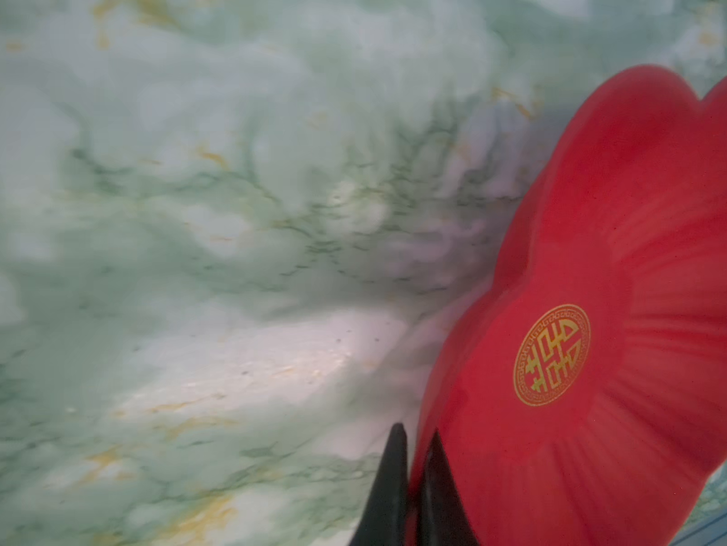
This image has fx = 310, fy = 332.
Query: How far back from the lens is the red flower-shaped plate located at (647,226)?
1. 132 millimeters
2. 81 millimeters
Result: 1
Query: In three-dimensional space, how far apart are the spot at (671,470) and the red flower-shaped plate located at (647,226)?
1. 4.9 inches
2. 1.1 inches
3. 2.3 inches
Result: 1
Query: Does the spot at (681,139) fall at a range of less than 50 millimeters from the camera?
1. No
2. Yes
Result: 1
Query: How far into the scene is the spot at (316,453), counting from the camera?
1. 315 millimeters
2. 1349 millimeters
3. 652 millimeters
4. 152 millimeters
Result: 4
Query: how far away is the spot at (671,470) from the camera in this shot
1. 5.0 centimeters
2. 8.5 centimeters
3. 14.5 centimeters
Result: 3
